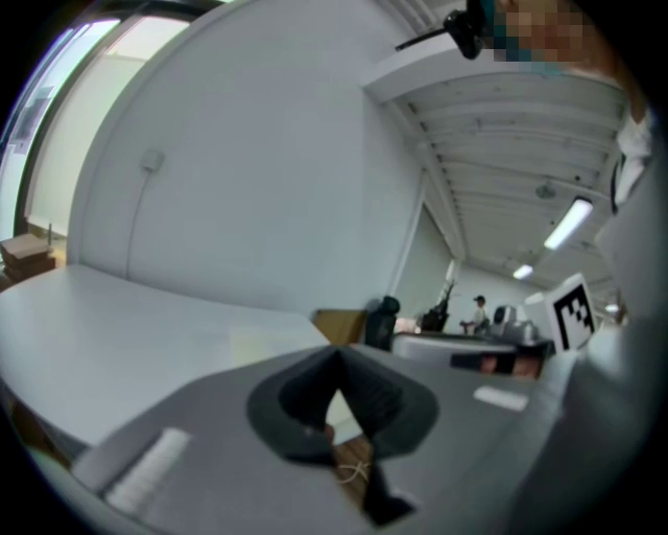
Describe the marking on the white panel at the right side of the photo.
It has a black and white square pattern, like a fiducial marker.
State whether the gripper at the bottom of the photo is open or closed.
The dark gripper fingers look open, with a gap between them.
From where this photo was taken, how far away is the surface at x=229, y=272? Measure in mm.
approximately 643 millimeters
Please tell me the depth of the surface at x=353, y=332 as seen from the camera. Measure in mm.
approximately 1344 millimeters
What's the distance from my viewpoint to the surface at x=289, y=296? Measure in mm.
approximately 881 millimeters
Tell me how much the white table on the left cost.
I can't tell what the table cost from a photo.
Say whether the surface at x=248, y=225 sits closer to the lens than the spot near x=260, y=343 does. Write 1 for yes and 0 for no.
0
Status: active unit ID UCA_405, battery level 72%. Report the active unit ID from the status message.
UCA_405
